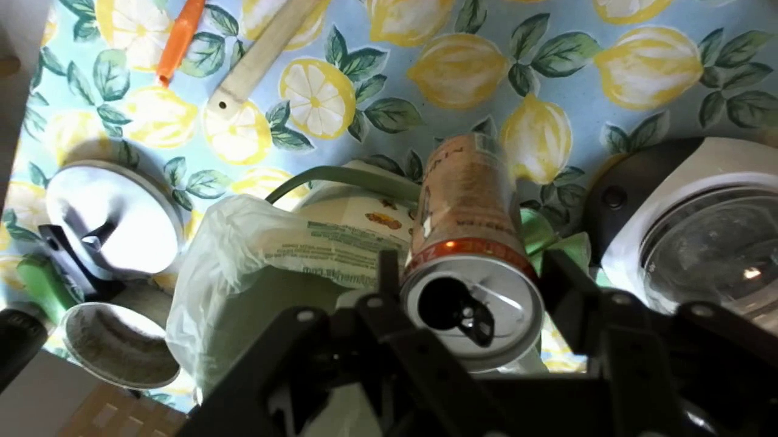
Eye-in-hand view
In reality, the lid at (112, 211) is 157 mm wide.
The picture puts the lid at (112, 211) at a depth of 514 mm.
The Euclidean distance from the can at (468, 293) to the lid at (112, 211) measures 498 mm.
